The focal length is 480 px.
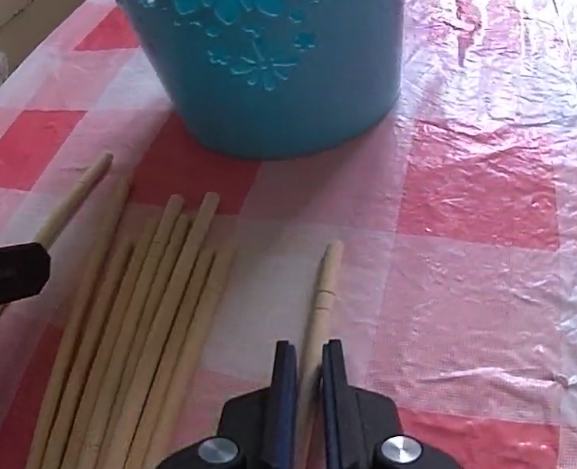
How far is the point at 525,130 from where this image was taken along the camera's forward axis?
17.1 centimetres

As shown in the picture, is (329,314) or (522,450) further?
(329,314)

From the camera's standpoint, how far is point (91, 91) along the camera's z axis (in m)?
0.246

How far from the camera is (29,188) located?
8.13 inches

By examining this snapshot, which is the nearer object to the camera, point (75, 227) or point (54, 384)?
point (54, 384)

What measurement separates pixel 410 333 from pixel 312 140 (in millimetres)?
83

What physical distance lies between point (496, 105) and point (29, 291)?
0.633 ft

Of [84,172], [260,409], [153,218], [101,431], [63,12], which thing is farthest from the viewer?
[63,12]

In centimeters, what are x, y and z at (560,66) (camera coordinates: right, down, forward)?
(12.8, -8.0, 19.1)

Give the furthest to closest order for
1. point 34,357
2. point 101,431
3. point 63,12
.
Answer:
point 63,12 > point 34,357 > point 101,431

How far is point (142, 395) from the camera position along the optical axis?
0.133 meters

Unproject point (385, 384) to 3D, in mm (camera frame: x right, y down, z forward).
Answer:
(26, 41, 125)

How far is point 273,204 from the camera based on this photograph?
0.172 meters

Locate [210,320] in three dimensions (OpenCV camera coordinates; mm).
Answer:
(-24, 27, 147)

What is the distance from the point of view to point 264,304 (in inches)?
5.82

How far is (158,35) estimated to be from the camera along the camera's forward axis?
0.147 m

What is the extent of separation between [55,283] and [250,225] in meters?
0.079

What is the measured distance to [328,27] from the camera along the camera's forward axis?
5.53 inches

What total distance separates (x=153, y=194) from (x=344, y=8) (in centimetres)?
10.2

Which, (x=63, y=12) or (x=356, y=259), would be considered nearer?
(x=356, y=259)

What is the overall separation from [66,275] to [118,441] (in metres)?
0.073

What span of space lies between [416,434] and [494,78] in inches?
6.18

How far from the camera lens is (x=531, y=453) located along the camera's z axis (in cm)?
10.3
